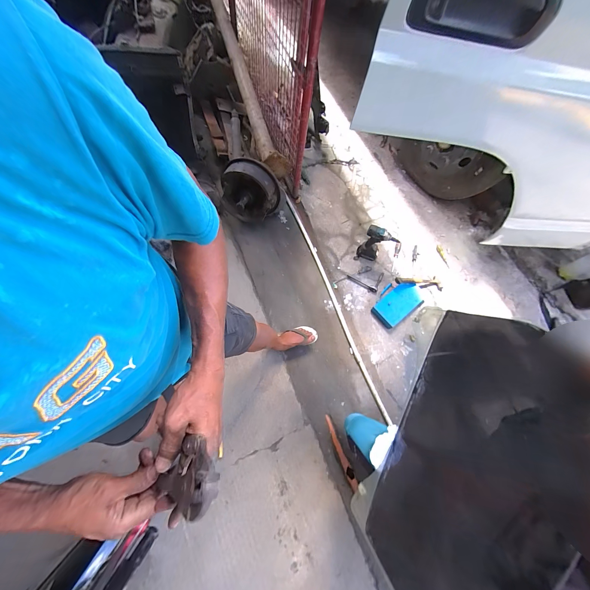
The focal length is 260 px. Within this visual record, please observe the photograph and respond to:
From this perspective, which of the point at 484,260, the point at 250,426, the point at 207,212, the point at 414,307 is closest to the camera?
the point at 207,212

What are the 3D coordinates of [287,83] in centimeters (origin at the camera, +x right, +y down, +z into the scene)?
(-3.9, -108.3, 133.1)

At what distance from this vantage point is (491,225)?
1.556 meters

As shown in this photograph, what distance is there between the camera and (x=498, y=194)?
140.0 centimetres

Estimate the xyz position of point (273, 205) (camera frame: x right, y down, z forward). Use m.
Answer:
(-0.119, -0.501, 1.457)

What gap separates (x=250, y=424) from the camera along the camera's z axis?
3.973ft

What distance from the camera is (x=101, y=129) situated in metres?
0.143

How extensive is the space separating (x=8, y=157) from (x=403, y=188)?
190.5 cm

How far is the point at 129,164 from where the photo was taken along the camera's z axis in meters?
0.170

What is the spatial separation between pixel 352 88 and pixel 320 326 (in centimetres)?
180.4

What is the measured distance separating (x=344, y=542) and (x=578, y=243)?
4.858 ft

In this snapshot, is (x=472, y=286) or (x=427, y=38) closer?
(x=427, y=38)

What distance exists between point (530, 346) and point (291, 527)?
4.799 feet

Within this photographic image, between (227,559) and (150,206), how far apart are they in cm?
138.0

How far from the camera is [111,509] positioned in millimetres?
315

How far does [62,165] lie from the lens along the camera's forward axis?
0.137 metres

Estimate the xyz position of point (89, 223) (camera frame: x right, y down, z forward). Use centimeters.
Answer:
(-13.1, -4.6, 16.6)

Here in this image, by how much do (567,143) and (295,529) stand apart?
2083mm

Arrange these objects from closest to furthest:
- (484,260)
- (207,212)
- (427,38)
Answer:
(207,212) → (427,38) → (484,260)

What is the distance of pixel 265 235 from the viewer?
1.527 meters

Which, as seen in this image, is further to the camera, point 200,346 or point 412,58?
point 412,58

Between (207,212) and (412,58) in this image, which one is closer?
(207,212)

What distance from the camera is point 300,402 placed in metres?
1.266
